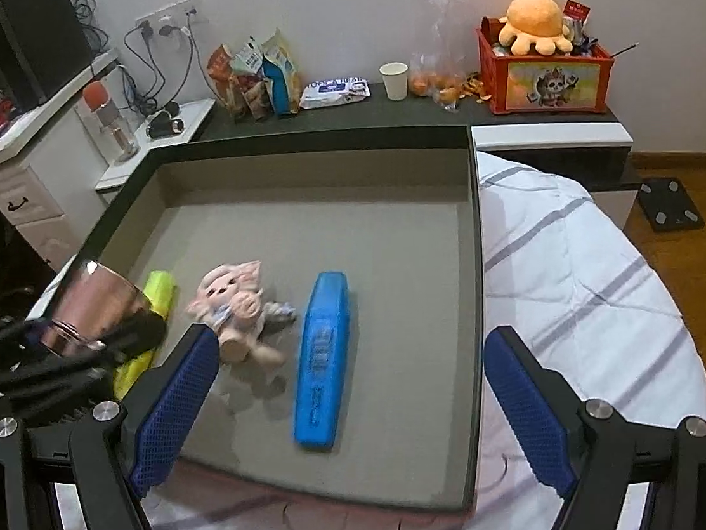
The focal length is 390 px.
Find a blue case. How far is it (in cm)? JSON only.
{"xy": [321, 357], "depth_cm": 20.3}
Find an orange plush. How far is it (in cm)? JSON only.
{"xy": [534, 21], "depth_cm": 75.3}
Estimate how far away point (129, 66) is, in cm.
109.6
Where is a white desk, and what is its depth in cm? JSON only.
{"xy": [19, 173], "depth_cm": 75.3}
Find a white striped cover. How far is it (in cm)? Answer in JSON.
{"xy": [578, 275], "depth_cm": 22.1}
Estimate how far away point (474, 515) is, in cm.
14.5
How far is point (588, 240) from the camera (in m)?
0.237
